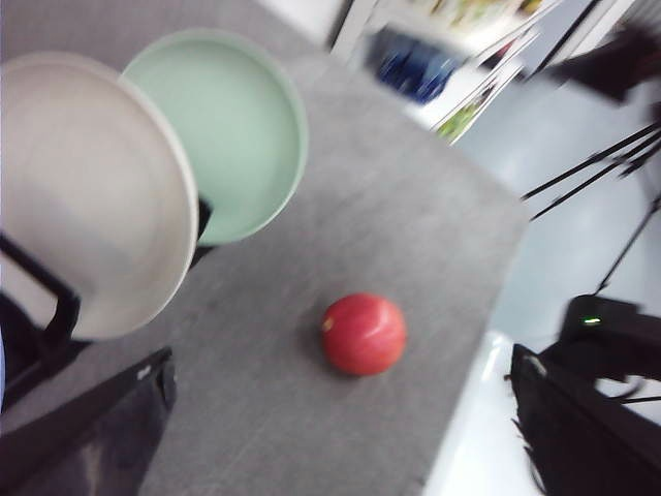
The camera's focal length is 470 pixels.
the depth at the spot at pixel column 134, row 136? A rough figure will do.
35 cm
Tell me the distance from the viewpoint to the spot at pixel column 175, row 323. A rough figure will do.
43 cm
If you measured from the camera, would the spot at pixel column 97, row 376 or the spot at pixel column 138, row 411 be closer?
the spot at pixel column 138, row 411
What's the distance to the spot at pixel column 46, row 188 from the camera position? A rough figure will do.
37 cm
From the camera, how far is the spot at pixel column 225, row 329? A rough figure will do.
45 cm
